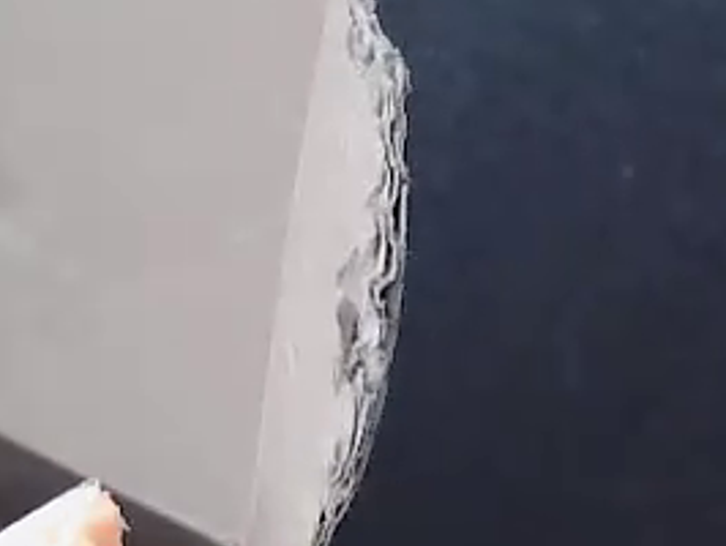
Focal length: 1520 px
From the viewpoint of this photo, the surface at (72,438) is 0.213 m away.
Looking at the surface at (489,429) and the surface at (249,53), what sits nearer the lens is the surface at (249,53).
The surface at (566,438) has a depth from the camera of 0.291 m.
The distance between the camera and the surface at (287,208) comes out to 0.183 m.
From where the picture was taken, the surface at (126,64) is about 0.186 m away.
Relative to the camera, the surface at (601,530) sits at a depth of 0.284 m.
